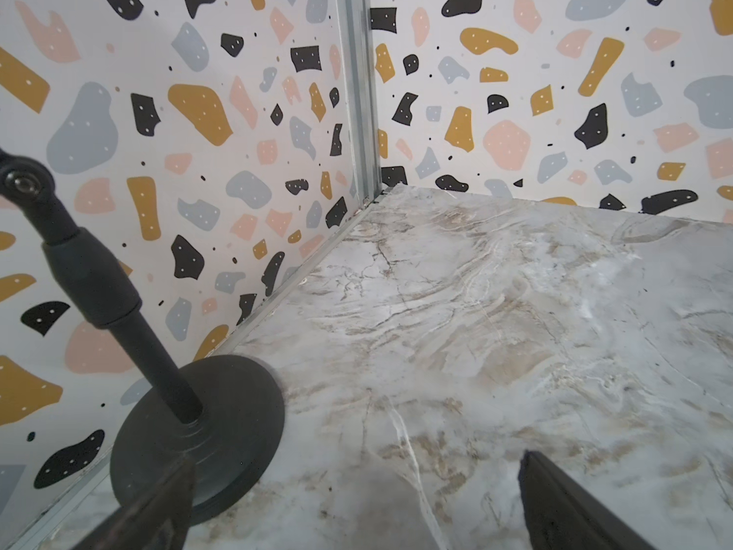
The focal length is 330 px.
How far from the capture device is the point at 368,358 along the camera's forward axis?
26.8cm

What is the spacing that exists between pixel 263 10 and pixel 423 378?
37.3 centimetres

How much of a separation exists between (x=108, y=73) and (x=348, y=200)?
0.34 metres

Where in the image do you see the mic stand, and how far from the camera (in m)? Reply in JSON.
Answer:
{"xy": [195, 438], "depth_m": 0.210}

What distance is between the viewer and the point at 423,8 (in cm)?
43.2

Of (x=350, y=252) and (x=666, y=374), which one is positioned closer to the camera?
(x=666, y=374)

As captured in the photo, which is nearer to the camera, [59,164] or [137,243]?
[59,164]

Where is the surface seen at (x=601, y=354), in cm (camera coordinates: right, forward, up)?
(17.6, 25.3, -5.6)

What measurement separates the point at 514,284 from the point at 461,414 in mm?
148

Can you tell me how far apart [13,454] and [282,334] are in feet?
0.69

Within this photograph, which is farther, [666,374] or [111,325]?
[666,374]

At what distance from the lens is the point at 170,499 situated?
0.263 ft

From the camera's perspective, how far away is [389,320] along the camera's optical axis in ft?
0.98

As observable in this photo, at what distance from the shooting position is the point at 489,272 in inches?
13.37

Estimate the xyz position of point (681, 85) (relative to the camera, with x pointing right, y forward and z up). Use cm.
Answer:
(32.0, 35.6, 18.0)

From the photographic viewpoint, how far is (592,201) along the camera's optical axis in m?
0.44

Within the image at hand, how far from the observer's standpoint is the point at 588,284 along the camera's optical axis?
0.31 meters

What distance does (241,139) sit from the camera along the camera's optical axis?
35.3 cm
